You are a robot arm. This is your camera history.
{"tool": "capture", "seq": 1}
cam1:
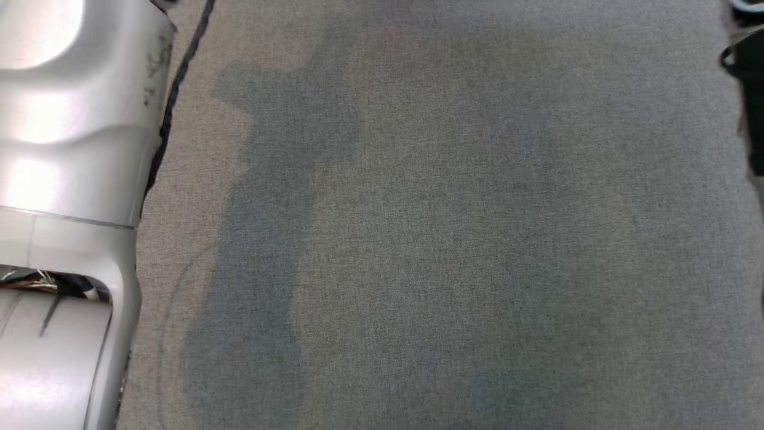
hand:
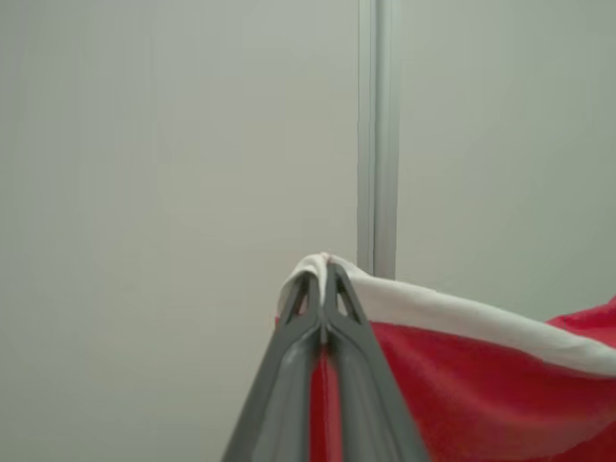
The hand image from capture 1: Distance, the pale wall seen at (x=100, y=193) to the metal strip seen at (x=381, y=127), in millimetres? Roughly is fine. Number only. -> 370
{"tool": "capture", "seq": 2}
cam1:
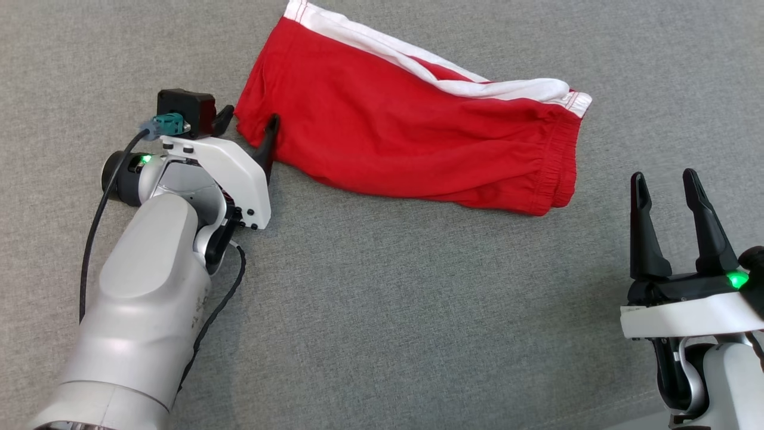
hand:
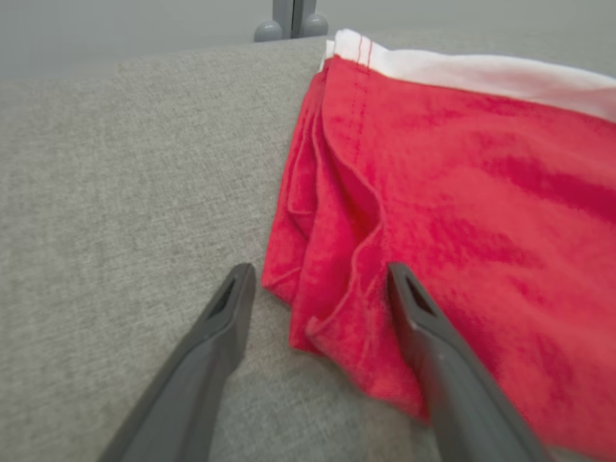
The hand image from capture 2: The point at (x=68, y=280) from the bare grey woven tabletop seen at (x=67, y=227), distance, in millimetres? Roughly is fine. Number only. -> 17
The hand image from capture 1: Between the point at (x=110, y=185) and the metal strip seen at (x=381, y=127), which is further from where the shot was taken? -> metal strip seen at (x=381, y=127)
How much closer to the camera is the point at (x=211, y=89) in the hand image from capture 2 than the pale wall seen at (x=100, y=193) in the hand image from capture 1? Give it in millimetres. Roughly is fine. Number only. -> 241
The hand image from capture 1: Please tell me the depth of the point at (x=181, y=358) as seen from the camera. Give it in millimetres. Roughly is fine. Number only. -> 422
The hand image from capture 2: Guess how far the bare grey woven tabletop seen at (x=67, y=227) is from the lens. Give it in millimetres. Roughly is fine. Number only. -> 94
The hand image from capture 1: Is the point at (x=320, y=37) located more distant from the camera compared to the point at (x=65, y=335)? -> yes
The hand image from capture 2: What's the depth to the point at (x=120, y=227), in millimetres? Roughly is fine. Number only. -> 95
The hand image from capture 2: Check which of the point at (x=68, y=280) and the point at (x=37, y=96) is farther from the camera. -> point at (x=37, y=96)
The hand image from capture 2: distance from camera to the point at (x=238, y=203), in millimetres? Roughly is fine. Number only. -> 105
